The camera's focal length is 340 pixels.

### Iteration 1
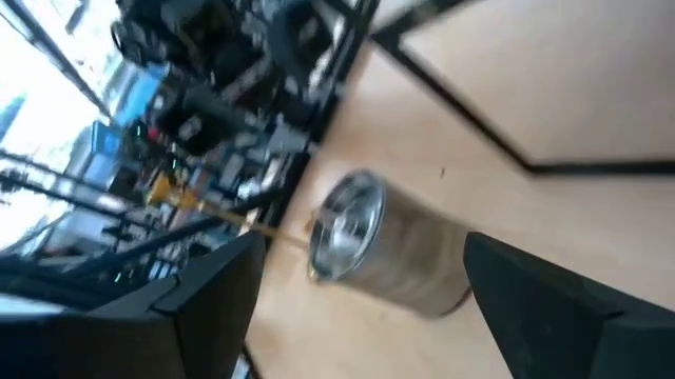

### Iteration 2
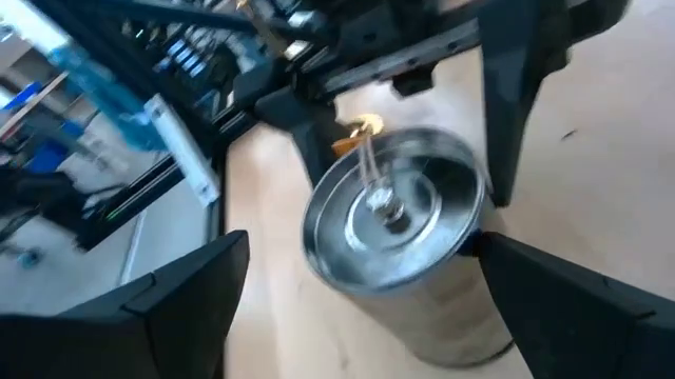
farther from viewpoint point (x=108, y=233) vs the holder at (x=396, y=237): point (x=108, y=233)
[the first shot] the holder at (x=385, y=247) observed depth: 19.2 centimeters
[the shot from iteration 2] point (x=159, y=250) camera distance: 220.4 centimeters
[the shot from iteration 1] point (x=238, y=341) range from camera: 8.6 centimeters
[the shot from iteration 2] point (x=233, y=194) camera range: 38.9 centimeters
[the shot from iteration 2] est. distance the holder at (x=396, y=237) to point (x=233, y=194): 30.3 centimeters
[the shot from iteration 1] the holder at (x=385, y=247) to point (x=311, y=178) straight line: 33.6 centimeters
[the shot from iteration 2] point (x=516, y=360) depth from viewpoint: 15.1 centimeters
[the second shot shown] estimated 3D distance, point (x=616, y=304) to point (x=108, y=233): 61.7 centimeters
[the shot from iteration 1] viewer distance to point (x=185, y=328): 6.1 centimeters
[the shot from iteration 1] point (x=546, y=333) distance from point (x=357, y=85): 48.8 centimeters
